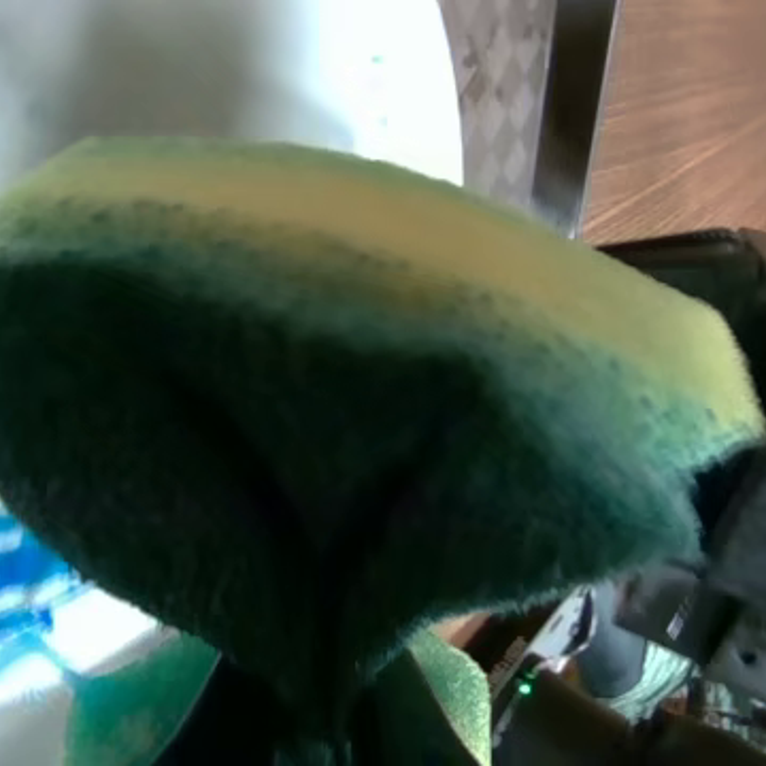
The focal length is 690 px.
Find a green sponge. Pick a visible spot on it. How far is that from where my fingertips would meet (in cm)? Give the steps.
Where the fingertips would meet: at (312, 629), depth ≈ 9.5 cm
Green sponge: at (350, 415), depth ≈ 5.7 cm
Ahead = object depth − fingertip depth = 5.7 − 9.5 = -3.8 cm
Right of the fingertips ≈ 0.3 cm
Down from the fingertips ≈ -3.1 cm
Total distance = √(ahead² + right² + down²) = √((-3.8)² + 0.3² + (-3.1)²) = 4.9 cm
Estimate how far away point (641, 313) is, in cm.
6.5
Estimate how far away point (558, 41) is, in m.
0.214
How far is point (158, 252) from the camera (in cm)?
5.5
